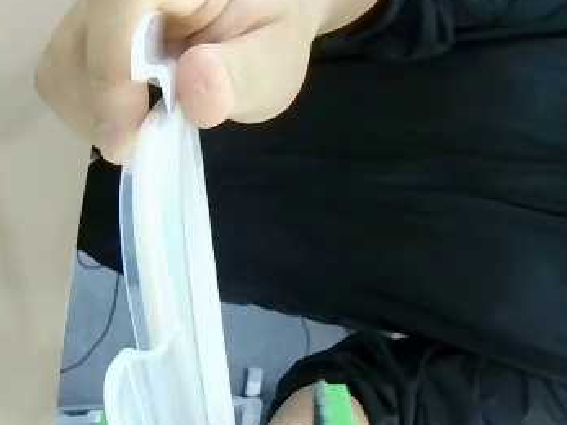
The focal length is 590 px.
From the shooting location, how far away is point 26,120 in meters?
0.526

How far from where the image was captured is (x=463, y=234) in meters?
0.483

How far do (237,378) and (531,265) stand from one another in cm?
167.7

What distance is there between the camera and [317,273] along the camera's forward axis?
55.8 centimetres

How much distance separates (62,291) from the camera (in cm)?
56.4

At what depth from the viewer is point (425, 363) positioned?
20.32 inches

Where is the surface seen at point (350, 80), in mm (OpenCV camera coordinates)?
(60, -117, 520)

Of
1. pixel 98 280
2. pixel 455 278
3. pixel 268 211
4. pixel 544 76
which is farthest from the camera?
pixel 98 280

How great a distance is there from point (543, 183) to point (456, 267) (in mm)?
101

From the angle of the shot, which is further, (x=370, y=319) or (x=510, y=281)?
(x=370, y=319)

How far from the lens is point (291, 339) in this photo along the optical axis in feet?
7.312

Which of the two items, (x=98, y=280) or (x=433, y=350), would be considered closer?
(x=433, y=350)

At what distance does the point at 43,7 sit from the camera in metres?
0.530

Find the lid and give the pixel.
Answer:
(180, 311)

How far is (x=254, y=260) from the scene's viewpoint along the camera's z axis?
0.588 meters

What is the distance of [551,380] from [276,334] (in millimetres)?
1733

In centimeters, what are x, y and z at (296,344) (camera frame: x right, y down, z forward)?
(5.4, 50.2, 225.4)

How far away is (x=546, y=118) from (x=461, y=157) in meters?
0.080
